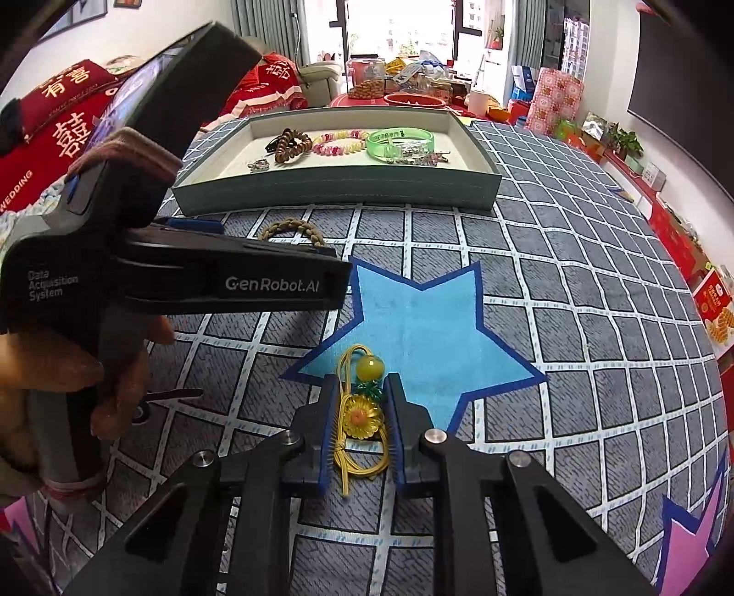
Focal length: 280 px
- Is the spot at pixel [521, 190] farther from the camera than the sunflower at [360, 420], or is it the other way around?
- Probably the spot at pixel [521, 190].
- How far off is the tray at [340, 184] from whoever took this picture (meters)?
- 0.202 m from the camera.
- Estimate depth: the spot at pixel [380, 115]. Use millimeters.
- Somewhere near 316 mm.
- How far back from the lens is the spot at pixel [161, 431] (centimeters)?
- About 11.5 cm.
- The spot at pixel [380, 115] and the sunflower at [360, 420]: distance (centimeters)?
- roughly 37.6 cm
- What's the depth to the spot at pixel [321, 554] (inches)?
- About 3.3 in.
